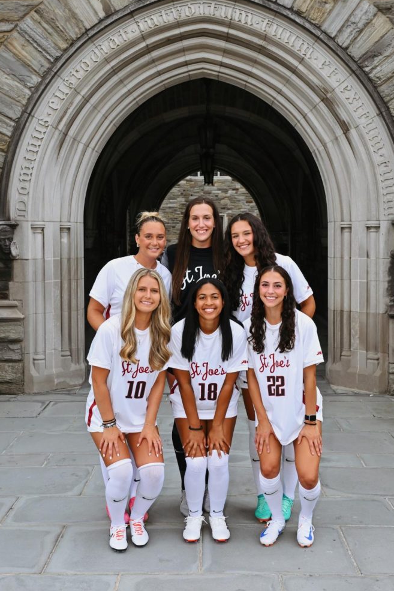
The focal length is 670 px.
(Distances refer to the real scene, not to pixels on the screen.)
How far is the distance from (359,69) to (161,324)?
3825mm

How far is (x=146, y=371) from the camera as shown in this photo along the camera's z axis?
122 inches

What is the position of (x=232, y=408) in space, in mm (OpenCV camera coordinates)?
(167, 536, 3194)

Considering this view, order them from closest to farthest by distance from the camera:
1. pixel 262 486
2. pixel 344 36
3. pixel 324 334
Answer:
pixel 262 486, pixel 344 36, pixel 324 334

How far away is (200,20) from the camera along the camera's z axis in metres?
5.96

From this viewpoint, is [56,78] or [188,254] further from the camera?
[56,78]

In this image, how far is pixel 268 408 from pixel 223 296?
1.84 feet

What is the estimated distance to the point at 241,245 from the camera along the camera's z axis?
130 inches

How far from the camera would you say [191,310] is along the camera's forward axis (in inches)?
121

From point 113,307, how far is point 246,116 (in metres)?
8.01

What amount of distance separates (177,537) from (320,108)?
14.1 feet

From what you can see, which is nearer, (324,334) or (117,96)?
(117,96)

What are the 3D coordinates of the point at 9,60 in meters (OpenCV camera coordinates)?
(-1.64, -2.05, 5.82)

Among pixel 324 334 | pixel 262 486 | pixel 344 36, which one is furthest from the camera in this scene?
pixel 324 334

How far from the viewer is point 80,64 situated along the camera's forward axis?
5932 mm

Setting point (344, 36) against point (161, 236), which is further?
point (344, 36)

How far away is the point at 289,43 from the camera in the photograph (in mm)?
5898

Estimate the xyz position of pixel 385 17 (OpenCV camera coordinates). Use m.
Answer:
(1.63, -2.41, 5.74)

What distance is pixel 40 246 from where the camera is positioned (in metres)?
6.08

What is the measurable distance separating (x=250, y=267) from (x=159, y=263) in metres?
0.53

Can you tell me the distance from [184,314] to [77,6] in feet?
12.3

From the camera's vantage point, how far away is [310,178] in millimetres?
10650

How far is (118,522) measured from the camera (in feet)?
10.1
